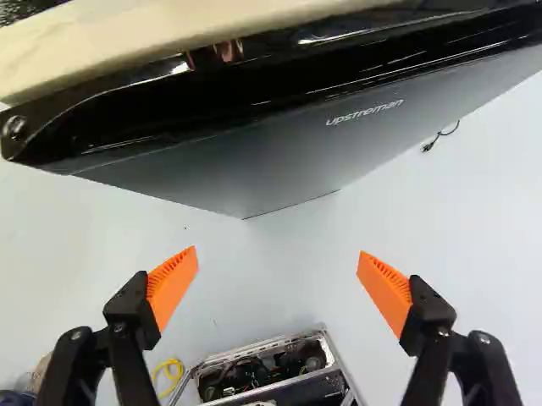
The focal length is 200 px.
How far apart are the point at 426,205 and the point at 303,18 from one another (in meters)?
1.070

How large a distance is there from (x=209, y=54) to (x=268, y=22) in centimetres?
4.1

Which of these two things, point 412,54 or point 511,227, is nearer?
point 412,54

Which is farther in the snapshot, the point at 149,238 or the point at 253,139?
the point at 149,238

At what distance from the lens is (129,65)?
0.120 metres

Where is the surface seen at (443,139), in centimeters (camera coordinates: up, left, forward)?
(35.1, -79.3, 97.2)

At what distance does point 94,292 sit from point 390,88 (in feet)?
3.755

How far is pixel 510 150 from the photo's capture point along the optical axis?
96.7cm

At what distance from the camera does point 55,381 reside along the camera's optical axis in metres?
0.082

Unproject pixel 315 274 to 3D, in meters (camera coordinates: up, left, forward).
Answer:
(-0.273, -0.157, 0.887)

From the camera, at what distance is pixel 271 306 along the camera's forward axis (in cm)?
86.3

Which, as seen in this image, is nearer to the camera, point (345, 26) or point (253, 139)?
point (345, 26)

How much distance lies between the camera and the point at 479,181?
3.142 feet

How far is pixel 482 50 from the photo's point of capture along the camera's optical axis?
0.492 ft

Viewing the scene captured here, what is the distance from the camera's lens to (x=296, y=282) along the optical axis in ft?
2.874

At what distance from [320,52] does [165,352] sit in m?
1.084

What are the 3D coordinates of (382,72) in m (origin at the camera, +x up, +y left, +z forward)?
(0.101, -0.074, 0.145)

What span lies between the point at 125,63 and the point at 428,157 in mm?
1180

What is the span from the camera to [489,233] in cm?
93.9

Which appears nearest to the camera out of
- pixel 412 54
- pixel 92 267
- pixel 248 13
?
pixel 248 13

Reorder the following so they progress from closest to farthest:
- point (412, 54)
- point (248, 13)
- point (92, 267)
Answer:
point (248, 13) < point (412, 54) < point (92, 267)

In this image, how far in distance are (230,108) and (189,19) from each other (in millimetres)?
53

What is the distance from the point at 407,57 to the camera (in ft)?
0.471
